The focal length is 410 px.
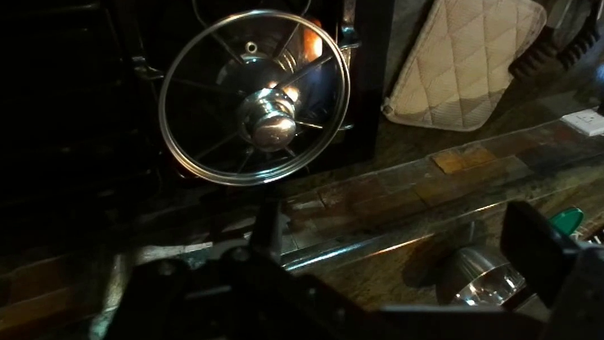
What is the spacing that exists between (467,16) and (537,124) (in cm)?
32.0

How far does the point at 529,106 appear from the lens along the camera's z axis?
2.232ft

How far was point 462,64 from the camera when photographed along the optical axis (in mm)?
553

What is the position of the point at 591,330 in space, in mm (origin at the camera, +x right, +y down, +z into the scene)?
(56, 31, 79)

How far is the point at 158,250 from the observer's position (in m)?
0.53

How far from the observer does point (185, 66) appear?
378 millimetres

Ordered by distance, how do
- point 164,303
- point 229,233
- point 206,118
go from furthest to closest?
point 229,233, point 206,118, point 164,303

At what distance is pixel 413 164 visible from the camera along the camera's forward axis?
2.135ft

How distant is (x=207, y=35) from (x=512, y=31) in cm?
41.3

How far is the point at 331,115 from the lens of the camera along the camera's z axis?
1.502 feet

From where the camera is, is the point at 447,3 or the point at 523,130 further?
the point at 523,130

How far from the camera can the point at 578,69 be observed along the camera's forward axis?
0.67 m

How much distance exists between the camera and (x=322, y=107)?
1.503ft

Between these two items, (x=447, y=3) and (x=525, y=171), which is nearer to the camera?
(x=447, y=3)

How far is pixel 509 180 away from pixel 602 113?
0.29 metres

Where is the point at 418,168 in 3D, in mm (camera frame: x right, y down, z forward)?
(183, -2, 644)

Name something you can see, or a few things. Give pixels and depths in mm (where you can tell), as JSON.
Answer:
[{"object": "grey pot holder", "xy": [467, 52], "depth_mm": 542}, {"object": "glass lid", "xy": [255, 100]}, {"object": "stove", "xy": [61, 104], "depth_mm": 386}, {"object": "counter", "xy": [373, 288]}]

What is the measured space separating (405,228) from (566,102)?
40.7 centimetres
